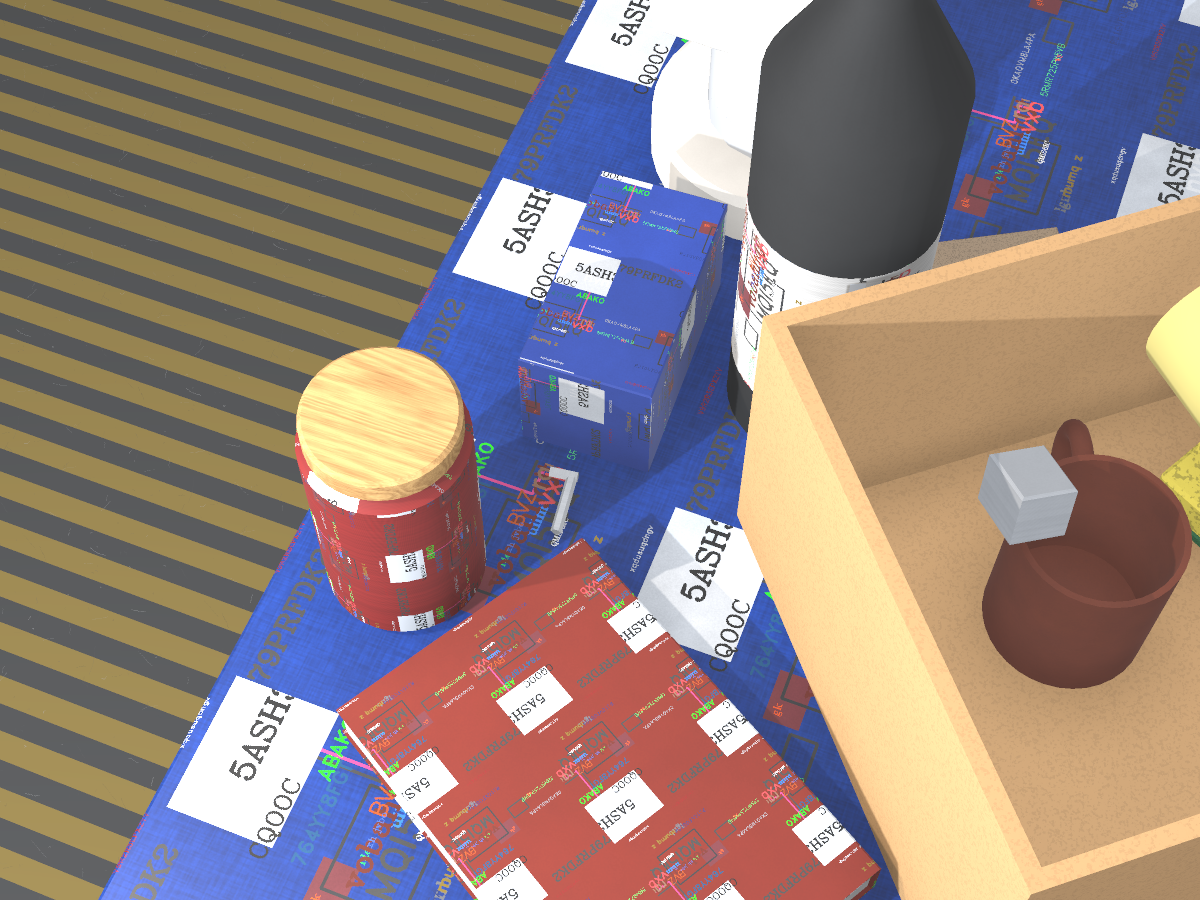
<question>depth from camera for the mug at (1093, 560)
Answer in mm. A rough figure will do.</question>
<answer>915</answer>
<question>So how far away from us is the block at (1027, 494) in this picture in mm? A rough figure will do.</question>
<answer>798</answer>
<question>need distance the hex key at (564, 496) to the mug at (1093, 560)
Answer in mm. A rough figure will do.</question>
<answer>258</answer>
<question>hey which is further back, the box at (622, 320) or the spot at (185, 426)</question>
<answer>spot at (185, 426)</answer>
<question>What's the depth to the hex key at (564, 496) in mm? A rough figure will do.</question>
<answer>936</answer>
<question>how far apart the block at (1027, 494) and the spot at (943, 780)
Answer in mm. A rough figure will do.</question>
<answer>138</answer>
